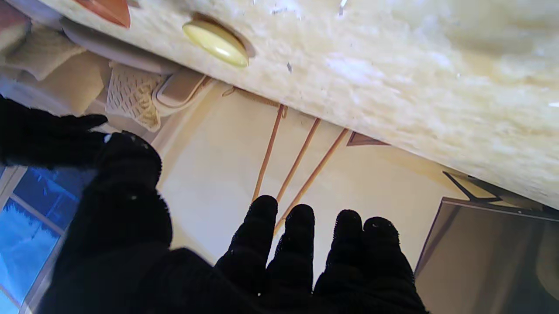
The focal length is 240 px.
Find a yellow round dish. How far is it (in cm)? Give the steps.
Position in the image: (215, 42)
Opposite edges: (187, 22), (248, 61)
Span in pixels = √((248 - 187)² + (61 - 22)²) = 72 px
Actual span ≈ 9.3 cm
Depth = focal length · actual span / span in pixels = 240 · 9.3 / 72 = 31.0 cm
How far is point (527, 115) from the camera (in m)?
0.20
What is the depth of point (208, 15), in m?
0.29
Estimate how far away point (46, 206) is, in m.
0.61
